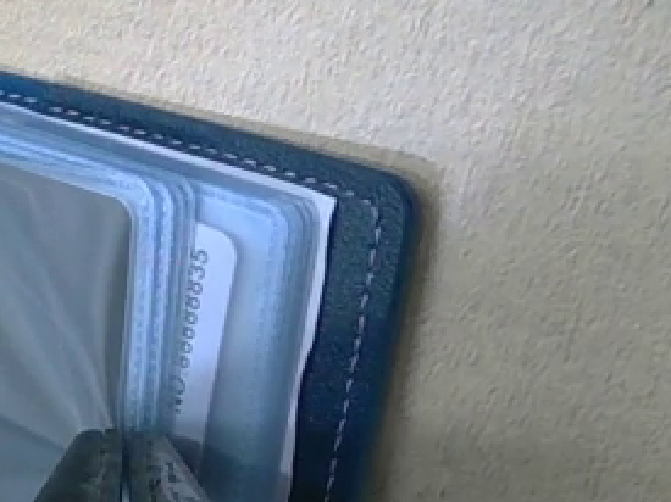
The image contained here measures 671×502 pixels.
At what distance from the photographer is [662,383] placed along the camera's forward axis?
12.7 centimetres

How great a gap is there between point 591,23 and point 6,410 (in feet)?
0.32

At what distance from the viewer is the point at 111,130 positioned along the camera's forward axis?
5.84 inches

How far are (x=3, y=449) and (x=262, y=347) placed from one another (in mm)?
47

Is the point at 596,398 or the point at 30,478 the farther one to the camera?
the point at 30,478

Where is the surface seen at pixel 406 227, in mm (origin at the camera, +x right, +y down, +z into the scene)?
(8, -3, 133)

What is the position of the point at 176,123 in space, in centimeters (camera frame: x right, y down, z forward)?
(-2.2, -1.7, 14.4)

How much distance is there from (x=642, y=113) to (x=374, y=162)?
3.1 centimetres

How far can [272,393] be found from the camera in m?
0.14

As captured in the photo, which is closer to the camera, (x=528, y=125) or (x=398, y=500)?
(x=528, y=125)

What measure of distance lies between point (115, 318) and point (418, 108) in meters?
0.05

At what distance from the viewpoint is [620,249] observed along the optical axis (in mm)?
124

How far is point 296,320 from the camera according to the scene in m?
0.14

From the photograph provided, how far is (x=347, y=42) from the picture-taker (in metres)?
0.13

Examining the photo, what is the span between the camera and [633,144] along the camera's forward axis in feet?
0.40

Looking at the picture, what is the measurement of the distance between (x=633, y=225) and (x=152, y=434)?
0.209ft

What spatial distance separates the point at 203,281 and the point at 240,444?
0.02m

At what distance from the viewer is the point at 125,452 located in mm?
127

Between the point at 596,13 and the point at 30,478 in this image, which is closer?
the point at 596,13

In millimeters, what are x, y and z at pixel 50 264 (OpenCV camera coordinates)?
(-40, 2, 145)

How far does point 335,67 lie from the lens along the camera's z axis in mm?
133
